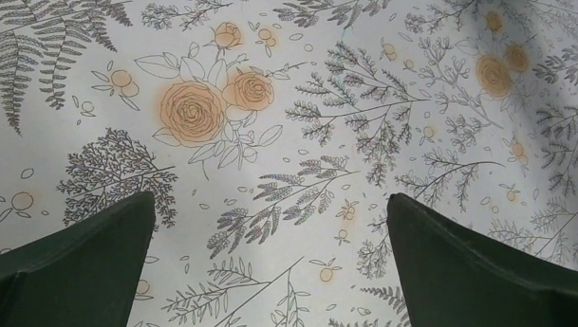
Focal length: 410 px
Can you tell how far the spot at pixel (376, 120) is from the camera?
Approx. 11 inches
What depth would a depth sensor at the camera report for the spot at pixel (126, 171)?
Approx. 9 inches
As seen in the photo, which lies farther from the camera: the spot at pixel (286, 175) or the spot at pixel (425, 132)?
The spot at pixel (425, 132)
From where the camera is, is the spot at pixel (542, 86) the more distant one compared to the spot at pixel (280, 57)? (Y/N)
Y
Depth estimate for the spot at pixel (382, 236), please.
Approx. 11 inches
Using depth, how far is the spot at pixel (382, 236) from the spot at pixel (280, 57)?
Approx. 5 inches
